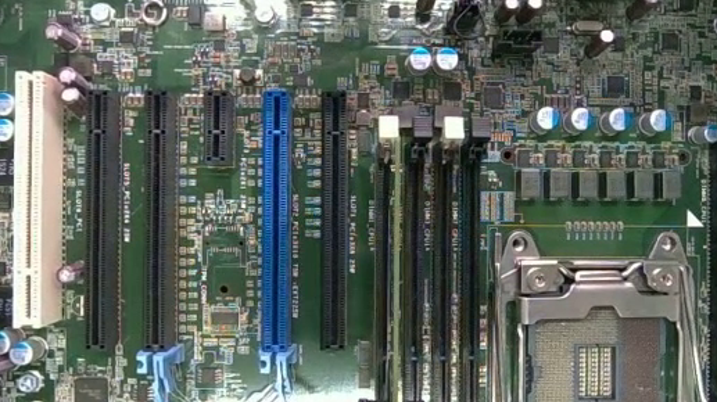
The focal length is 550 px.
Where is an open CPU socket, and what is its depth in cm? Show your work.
Location: (598, 361)
Edge pixels: (490, 369), (702, 371)
Apparent size = √((702 - 490)² + (371 - 369)²) = 212 px
Real size ≈ 7.7 cm
Depth = focal length × real size / apparent size = 550 × 7.7 / 212 = 20.0 cm
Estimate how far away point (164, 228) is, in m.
0.195
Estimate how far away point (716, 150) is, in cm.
20.0
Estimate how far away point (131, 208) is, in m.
0.196
